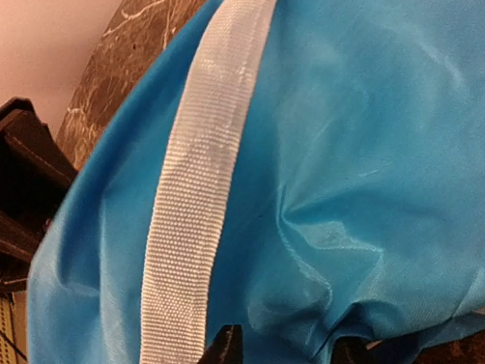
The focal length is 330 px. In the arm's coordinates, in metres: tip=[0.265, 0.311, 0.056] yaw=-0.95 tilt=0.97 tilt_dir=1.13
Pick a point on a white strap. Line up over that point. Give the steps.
White strap: pixel (207, 132)
Going straight down, the gripper lands at: (318, 332)
Gap right in the picture ≈ -0.037 m
Gap up in the picture ≈ 0.079 m
Picture right, in the arm's axes = (cos(yaw), sin(yaw)) = (cos(-0.95), sin(-0.95)) = (0.582, -0.813)
Picture up, in the arm's axes = (-sin(yaw), cos(yaw)) = (0.813, 0.582)
Move = gap right × picture right + gap up × picture up = -0.037 × (0.582, -0.813) + 0.079 × (0.813, 0.582) = (0.043, 0.076) m
Goal = tip + move = (0.265, 0.311) + (0.043, 0.076) = (0.308, 0.387) m
Length of the move = √(0.043² + 0.076²) = 0.087 m
Lined up before the move (within 0.02 m)? 0.087 ≥ 0.02, so no
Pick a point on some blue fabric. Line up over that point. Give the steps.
Blue fabric: pixel (416, 182)
Going straight down, the gripper lands at: (318, 332)
Gap right in the picture ≈ 0.038 m
Gap up in the picture ≈ 0.050 m
Picture right, in the arm's axes = (cos(yaw), sin(yaw)) = (cos(-0.95), sin(-0.95)) = (0.582, -0.813)
Picture up, in the arm's axes = (-sin(yaw), cos(yaw)) = (0.813, 0.582)
Move = gap right × picture right + gap up × picture up = 0.038 × (0.582, -0.813) + 0.050 × (0.813, 0.582) = (0.063, -0.002) m
Goal = tip + move = (0.265, 0.311) + (0.063, -0.002) = (0.328, 0.309) m
Length of the move = √(0.063² + (-0.002)²) = 0.063 m
Lined up before the move (within 0.02 m)? 0.063 ≥ 0.02, so no
